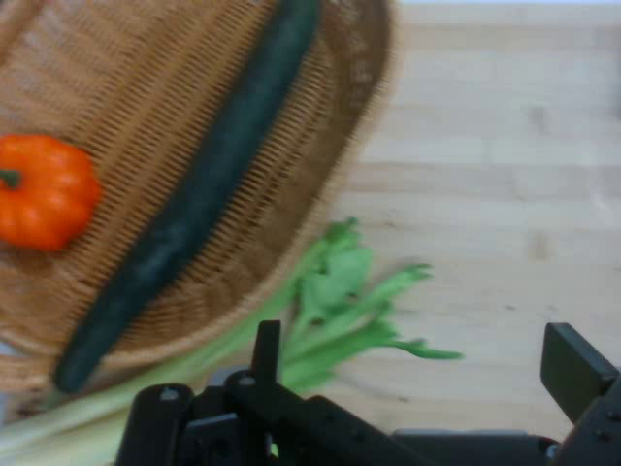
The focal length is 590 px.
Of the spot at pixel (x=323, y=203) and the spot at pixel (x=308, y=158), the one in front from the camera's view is the spot at pixel (x=323, y=203).
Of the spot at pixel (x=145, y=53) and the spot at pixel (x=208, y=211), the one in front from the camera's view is the spot at pixel (x=208, y=211).
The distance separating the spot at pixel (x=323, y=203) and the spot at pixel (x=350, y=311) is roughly 9.1 centimetres.
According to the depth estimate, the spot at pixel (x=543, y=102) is 44.8 centimetres from the camera.
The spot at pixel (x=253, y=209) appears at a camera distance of 42.3 centimetres.
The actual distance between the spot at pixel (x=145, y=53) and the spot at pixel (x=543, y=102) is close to 31.1 centimetres.
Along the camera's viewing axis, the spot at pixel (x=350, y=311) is 40.2 centimetres out.
